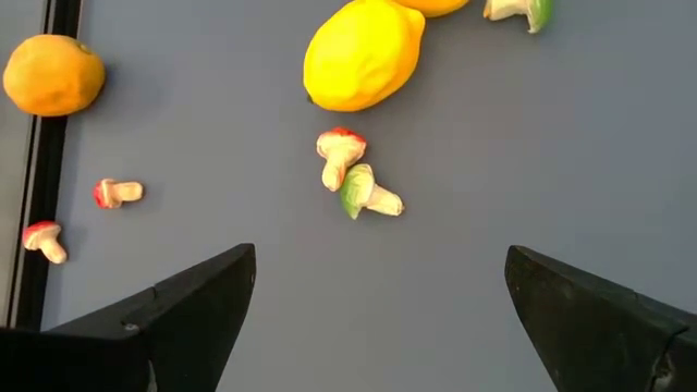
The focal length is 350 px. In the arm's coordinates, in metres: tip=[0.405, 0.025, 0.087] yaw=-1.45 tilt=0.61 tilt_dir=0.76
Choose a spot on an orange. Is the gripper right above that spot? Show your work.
Orange: at (52, 74)
Spot straight below the gripper: (436, 254)
Error right in the image: about -0.279 m
Error up in the image: about 0.137 m
Image right, in the arm's axes = (cos(yaw), sin(yaw)) = (cos(-1.45), sin(-1.45)) = (0.121, -0.993)
Image up, in the arm's axes = (-sin(yaw), cos(yaw)) = (0.993, 0.121)
Move = error right * image right + error up * image up = -0.279 * (0.121, -0.993) + 0.137 * (0.993, 0.121) = (0.102, 0.294) m
Goal = tip + move = (0.405, 0.025) + (0.102, 0.294) = (0.507, 0.319) m
Distance to move = sqrt(0.102^2 + 0.294^2) = 0.311 m
Lined up (within 0.02 m)? 0.311 >= 0.02, so no
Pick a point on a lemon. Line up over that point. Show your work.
Lemon: at (363, 54)
Spot straight below the gripper: (436, 254)
Error right in the image: about -0.024 m
Error up in the image: about 0.099 m
Image right, in the arm's axes = (cos(yaw), sin(yaw)) = (cos(-1.45), sin(-1.45)) = (0.121, -0.993)
Image up, in the arm's axes = (-sin(yaw), cos(yaw)) = (0.993, 0.121)
Move = error right * image right + error up * image up = -0.024 * (0.121, -0.993) + 0.099 * (0.993, 0.121) = (0.095, 0.036) m
Goal = tip + move = (0.405, 0.025) + (0.095, 0.036) = (0.500, 0.061) m
Distance to move = sqrt(0.095^2 + 0.036^2) = 0.102 m
Lined up before moving (within 0.02 m)? 0.102 >= 0.02, so no
